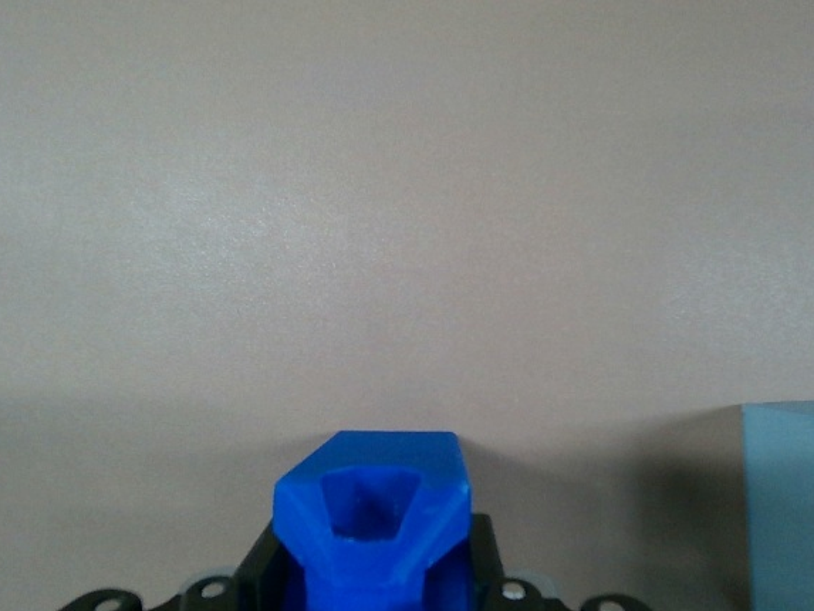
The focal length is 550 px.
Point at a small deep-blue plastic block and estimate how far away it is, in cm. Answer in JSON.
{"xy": [374, 507], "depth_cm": 13.8}
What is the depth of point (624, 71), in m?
0.204
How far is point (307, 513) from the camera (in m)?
0.121
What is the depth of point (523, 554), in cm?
20.0
